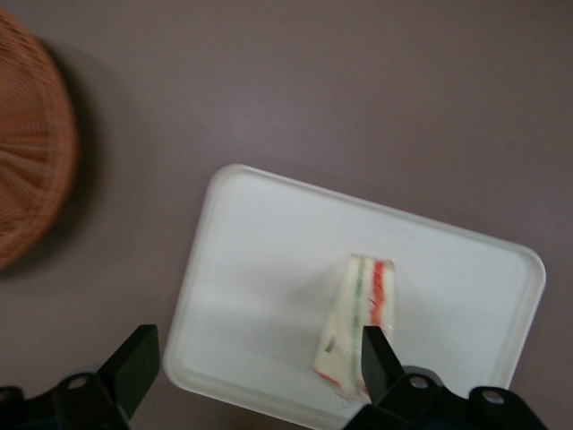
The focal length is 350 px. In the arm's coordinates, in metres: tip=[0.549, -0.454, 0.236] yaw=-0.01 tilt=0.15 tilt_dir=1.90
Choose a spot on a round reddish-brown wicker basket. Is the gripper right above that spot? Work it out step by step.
Round reddish-brown wicker basket: pixel (37, 116)
Spot straight below the gripper: (287, 260)
Error right in the image ≈ -0.274 m
Error up in the image ≈ 0.163 m
Image right, in the arm's axes = (cos(yaw), sin(yaw)) = (cos(-0.01), sin(-0.01)) = (1.000, -0.010)
Image up, in the arm's axes = (-sin(yaw), cos(yaw)) = (0.010, 1.000)
Move = error right × image right + error up × image up = -0.274 × (1.000, -0.010) + 0.163 × (0.010, 1.000) = (-0.272, 0.166) m
Goal = tip + move = (0.549, -0.454) + (-0.272, 0.166) = (0.277, -0.288) m
Length of the move = √((-0.272)² + 0.166²) = 0.319 m
Lined up (within 0.02 m)? 0.319 ≥ 0.02, so no
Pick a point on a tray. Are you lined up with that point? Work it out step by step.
Tray: pixel (277, 236)
Spot straight below the gripper: (287, 260)
Error right in the image ≈ -0.010 m
Error up in the image ≈ 0.026 m
Image right, in the arm's axes = (cos(yaw), sin(yaw)) = (cos(-0.01), sin(-0.01)) = (1.000, -0.010)
Image up, in the arm's axes = (-sin(yaw), cos(yaw)) = (0.010, 1.000)
Move = error right × image right + error up × image up = -0.010 × (1.000, -0.010) + 0.026 × (0.010, 1.000) = (-0.010, 0.026) m
Goal = tip + move = (0.549, -0.454) + (-0.010, 0.026) = (0.539, -0.428) m
Length of the move = √((-0.010)² + 0.026²) = 0.028 m
Lined up (within 0.02 m)? 0.028 ≥ 0.02, so no
